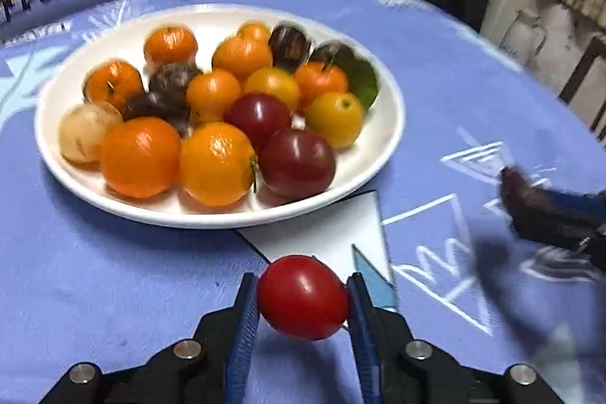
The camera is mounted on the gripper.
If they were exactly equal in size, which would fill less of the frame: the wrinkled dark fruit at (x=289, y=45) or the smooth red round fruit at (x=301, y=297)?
the wrinkled dark fruit
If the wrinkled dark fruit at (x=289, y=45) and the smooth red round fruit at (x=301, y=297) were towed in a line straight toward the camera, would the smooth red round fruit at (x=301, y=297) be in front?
yes
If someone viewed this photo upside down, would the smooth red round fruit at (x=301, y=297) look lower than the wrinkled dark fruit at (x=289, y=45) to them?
no
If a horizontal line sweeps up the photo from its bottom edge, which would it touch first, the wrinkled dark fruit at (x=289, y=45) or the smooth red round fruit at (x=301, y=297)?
the smooth red round fruit
